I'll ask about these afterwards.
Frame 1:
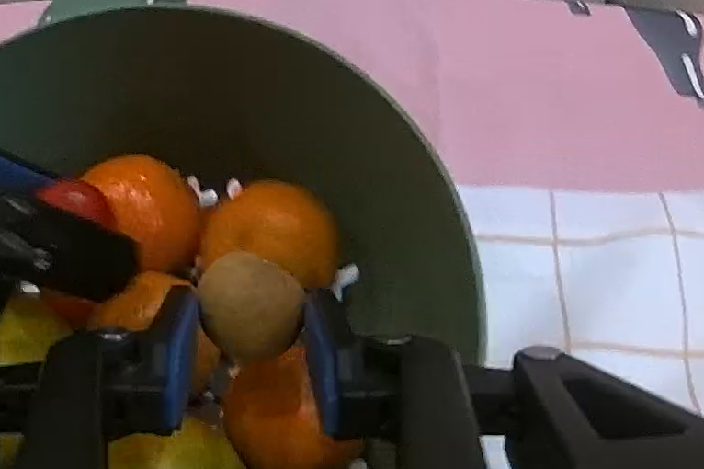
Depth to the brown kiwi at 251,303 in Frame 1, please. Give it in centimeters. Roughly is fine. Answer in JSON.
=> {"answer_cm": 14}
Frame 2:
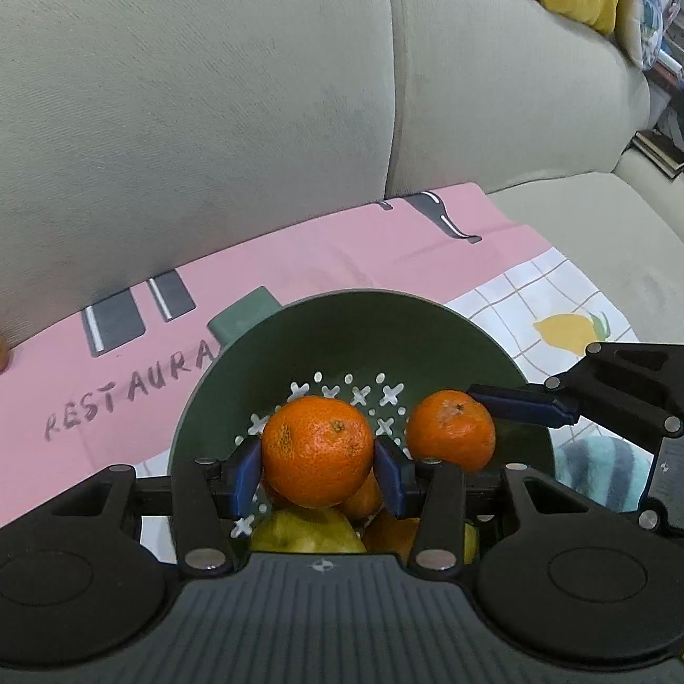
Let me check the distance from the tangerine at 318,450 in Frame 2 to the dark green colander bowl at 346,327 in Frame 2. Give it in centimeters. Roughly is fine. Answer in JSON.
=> {"answer_cm": 9}
